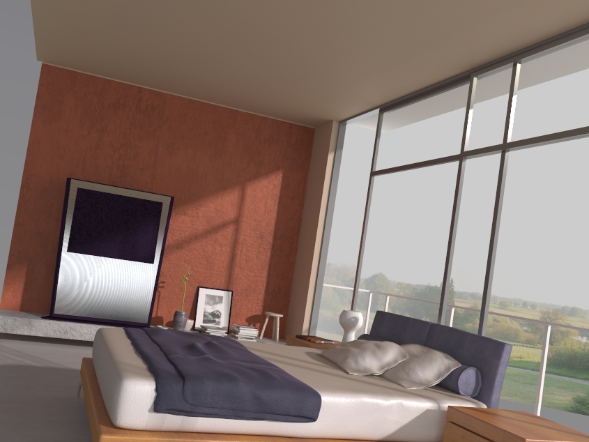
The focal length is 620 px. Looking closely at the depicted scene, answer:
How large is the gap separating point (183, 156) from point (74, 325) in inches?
95.9

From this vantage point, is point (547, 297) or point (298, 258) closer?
point (298, 258)

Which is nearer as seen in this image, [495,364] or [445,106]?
[495,364]

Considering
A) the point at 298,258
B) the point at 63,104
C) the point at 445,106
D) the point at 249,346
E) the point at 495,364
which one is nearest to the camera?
the point at 495,364

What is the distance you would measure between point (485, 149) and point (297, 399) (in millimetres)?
2849

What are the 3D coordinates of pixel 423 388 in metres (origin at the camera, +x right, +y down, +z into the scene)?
(0.81, 1.06, 3.88)

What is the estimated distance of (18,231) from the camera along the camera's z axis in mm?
7073

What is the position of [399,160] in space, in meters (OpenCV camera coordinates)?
(4.20, -2.40, 24.78)

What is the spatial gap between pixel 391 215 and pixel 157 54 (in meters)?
19.1

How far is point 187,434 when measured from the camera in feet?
10.0

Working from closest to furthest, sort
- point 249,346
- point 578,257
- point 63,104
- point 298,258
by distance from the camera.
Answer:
point 249,346 < point 63,104 < point 298,258 < point 578,257

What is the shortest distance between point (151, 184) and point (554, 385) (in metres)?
19.2

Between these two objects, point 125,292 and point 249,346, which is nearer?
point 249,346

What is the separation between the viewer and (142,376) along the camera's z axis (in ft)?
10.0

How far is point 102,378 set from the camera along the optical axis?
11.4 ft

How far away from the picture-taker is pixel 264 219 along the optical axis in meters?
8.15

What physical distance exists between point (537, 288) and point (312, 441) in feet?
69.9

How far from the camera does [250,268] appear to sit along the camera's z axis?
8.06 meters

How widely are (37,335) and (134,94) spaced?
305 centimetres

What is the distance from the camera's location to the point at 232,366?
3.52 m

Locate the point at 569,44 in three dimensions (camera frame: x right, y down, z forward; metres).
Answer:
(1.97, -1.26, 4.46)

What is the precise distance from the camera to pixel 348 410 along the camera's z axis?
3.38 metres

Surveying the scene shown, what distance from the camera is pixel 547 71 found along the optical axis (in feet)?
17.2
